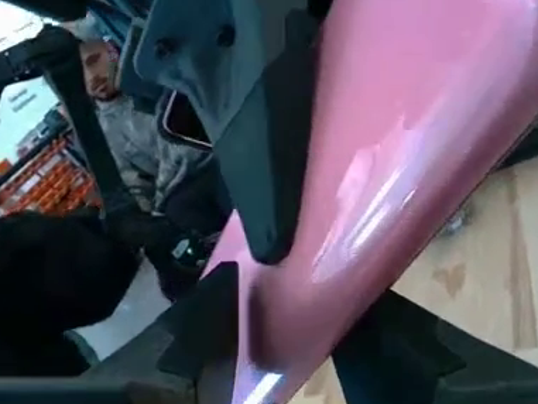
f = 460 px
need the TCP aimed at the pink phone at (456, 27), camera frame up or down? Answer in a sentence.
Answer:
It has to go up to point at the pink phone at (456, 27).
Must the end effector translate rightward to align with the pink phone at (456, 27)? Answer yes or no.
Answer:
yes
